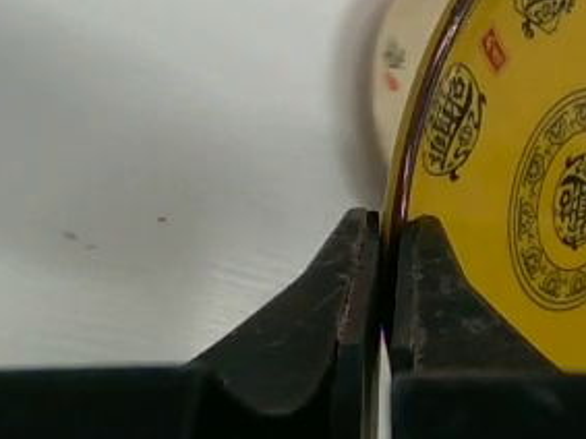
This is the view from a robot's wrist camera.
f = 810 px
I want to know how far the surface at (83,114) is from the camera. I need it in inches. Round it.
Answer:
11 inches
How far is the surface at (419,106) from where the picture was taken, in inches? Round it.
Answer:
5 inches
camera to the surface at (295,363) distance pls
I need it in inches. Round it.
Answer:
3 inches
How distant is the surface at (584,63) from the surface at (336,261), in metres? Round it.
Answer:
0.09 metres
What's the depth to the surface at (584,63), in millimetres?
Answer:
176 millimetres
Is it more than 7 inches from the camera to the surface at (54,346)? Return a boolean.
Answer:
true
